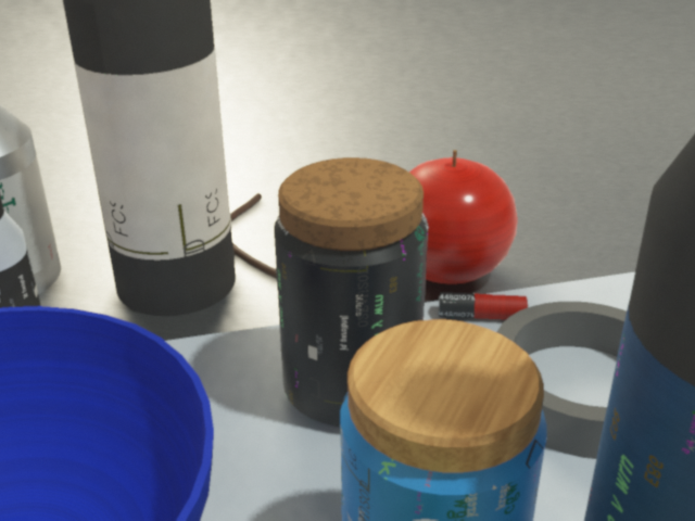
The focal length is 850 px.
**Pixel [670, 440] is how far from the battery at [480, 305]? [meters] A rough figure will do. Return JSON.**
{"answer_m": 0.26}

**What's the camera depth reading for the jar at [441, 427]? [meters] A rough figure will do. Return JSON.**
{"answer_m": 0.27}

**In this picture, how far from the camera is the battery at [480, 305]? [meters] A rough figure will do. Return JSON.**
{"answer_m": 0.49}

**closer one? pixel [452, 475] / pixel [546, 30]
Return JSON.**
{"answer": "pixel [452, 475]"}

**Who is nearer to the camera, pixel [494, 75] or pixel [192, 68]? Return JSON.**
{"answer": "pixel [192, 68]"}

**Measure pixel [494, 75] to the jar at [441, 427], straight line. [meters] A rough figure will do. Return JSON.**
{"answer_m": 0.63}

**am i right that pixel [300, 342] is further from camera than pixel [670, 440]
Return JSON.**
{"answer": true}

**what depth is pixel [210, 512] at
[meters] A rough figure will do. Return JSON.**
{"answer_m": 0.38}

